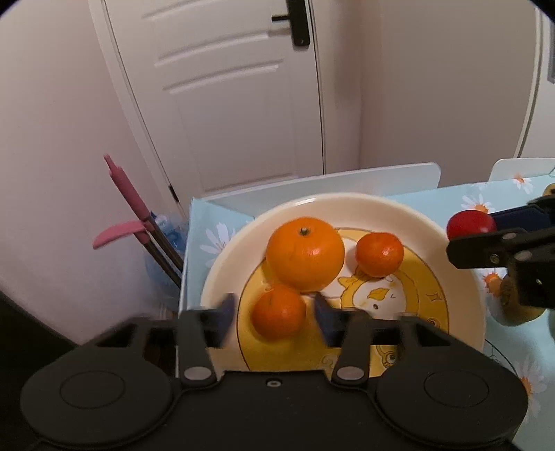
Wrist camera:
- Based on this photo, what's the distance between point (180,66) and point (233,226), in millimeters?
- about 926 mm
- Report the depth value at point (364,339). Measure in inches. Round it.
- about 3 in
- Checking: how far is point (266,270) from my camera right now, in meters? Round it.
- about 0.21 m
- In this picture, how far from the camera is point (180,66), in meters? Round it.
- about 0.79 m
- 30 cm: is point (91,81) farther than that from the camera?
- yep
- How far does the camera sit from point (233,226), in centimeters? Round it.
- about 24 cm
